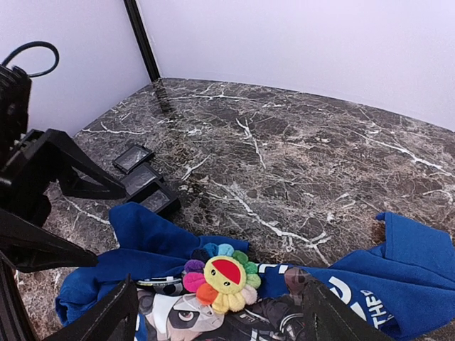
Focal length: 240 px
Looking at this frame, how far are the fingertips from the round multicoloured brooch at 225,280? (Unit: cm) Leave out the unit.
11.5

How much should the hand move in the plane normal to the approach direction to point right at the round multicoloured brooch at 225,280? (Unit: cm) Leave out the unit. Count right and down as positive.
(0.3, 8.6)

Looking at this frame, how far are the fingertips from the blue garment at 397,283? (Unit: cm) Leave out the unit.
17.1

